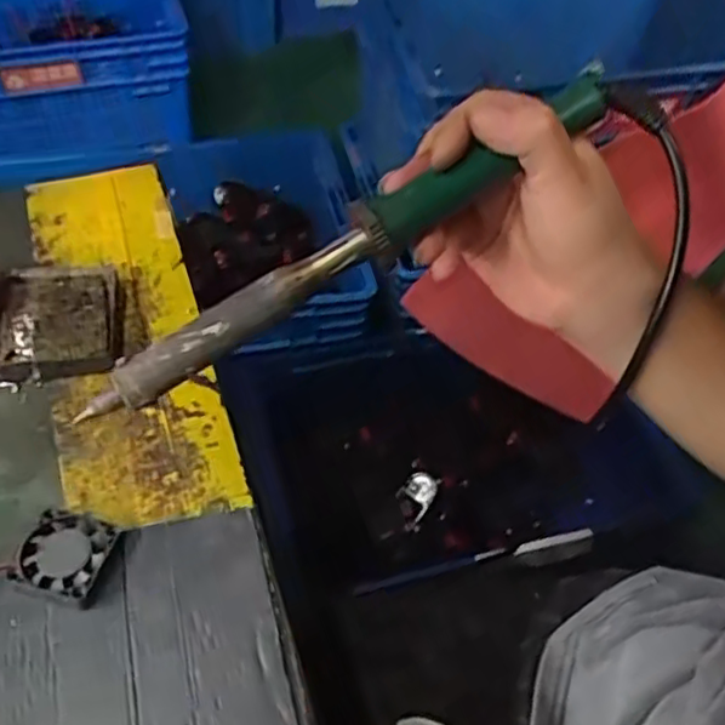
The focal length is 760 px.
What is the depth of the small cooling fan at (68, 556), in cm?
35.8
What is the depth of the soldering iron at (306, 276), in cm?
32.4
